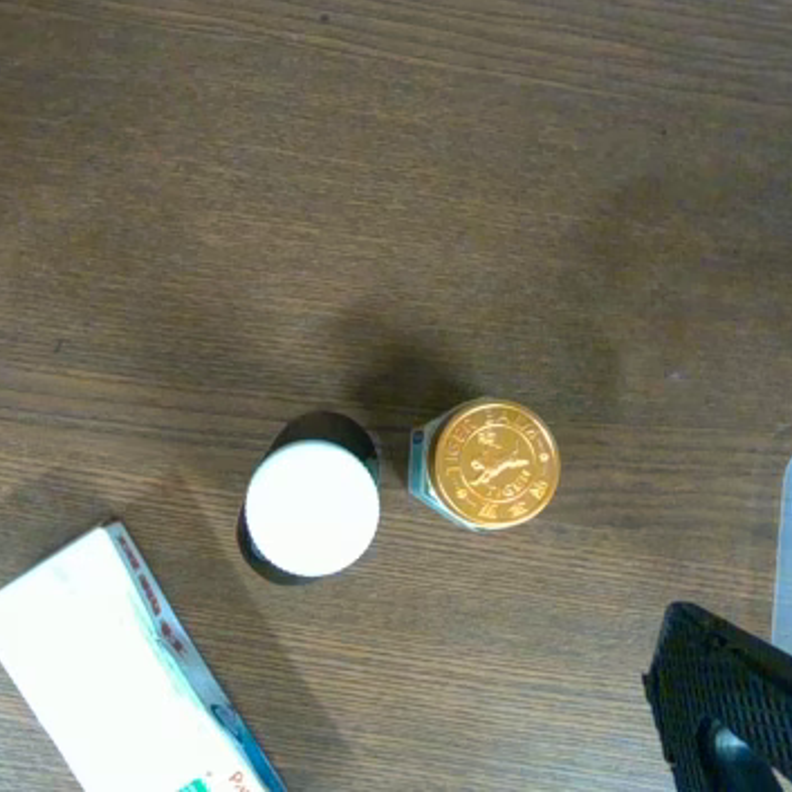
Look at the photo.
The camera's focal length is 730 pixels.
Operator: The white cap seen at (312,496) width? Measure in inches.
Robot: 1 inch
